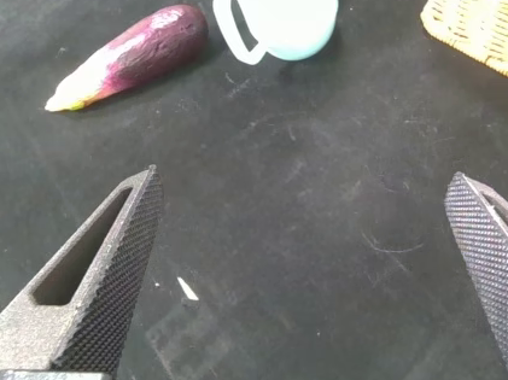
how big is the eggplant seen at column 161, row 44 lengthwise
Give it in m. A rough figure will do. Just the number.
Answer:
0.15
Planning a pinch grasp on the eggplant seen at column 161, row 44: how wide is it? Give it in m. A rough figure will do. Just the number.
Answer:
0.04
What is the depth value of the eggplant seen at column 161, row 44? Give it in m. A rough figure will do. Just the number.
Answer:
0.33
